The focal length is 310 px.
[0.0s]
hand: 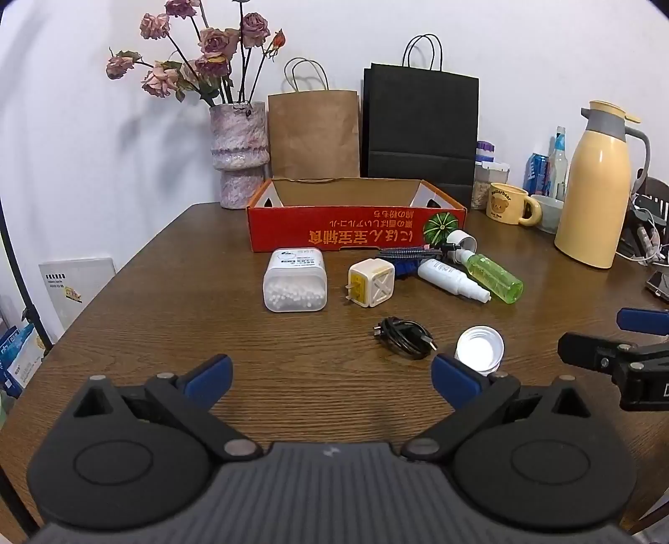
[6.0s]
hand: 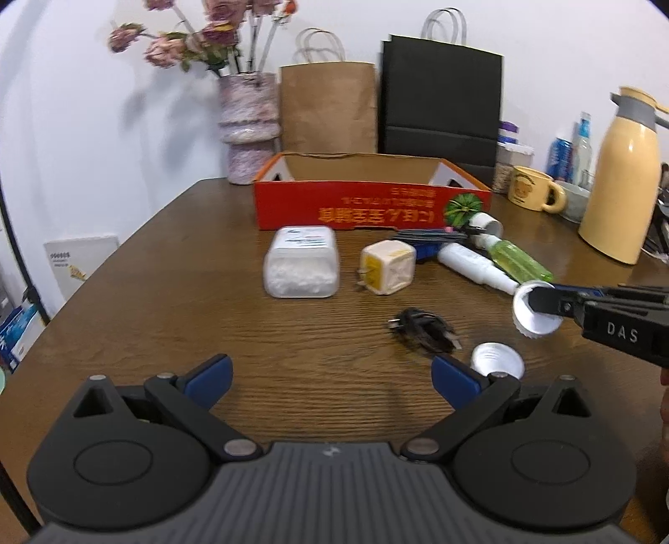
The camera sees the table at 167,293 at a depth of 29.5 centimetres.
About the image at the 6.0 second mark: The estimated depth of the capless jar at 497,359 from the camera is 19.5 centimetres.
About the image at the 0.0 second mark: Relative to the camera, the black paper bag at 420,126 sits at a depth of 59.8 centimetres.
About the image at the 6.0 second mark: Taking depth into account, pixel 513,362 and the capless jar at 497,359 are 1.2 centimetres apart.
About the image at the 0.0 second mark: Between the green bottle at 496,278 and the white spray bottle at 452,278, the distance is 6.1 centimetres.
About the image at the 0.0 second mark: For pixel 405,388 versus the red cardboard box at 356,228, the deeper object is the red cardboard box at 356,228.
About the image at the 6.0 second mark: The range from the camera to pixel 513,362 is 19.0 centimetres.
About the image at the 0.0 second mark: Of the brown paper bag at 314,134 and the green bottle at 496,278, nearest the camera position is the green bottle.
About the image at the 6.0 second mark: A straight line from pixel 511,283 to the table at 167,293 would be 35.6 centimetres long.
